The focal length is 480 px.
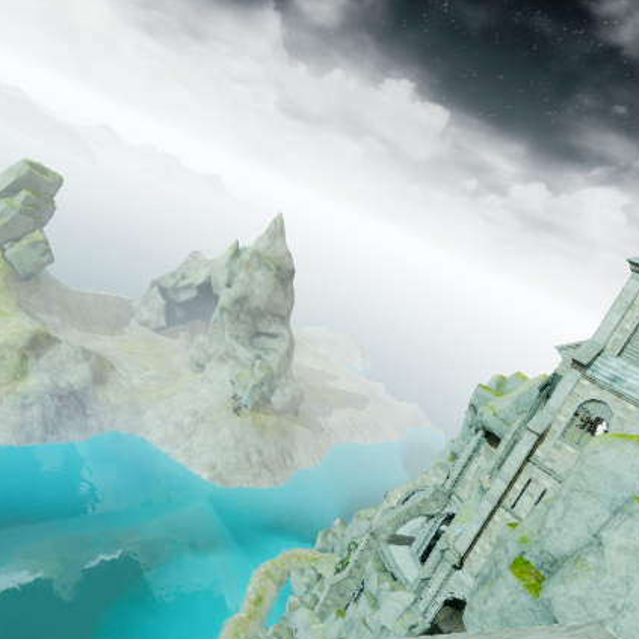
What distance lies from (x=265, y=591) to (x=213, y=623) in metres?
6.65

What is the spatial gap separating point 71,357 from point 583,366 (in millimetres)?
61099

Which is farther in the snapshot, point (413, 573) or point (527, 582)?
point (413, 573)

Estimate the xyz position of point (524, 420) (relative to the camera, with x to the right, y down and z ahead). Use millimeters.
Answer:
(12739, 6421, 31429)

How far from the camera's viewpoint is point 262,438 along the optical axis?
71175 mm

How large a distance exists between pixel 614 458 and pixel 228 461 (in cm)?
5959

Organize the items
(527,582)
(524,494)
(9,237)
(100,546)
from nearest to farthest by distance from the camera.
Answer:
(527,582) < (524,494) < (100,546) < (9,237)

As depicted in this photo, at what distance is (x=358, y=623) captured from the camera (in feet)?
118

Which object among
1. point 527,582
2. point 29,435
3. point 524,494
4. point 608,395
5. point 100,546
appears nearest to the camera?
point 527,582

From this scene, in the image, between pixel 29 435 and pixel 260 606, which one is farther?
pixel 29 435

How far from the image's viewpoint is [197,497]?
61.0 m

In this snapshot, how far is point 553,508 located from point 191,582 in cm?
4678

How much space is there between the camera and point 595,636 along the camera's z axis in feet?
23.4

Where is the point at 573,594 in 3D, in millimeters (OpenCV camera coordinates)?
(5514, 6065, 11041)

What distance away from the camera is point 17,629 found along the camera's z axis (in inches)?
1615

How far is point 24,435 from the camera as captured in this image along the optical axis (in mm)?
53965

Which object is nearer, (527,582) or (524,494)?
(527,582)

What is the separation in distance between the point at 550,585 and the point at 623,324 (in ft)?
71.4

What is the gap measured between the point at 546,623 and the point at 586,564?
173 cm

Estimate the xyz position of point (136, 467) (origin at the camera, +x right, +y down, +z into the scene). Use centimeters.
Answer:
(-2437, 1963, 6200)

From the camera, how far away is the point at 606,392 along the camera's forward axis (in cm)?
2826

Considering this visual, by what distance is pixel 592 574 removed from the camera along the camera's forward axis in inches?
432

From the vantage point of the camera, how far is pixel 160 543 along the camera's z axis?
55173mm
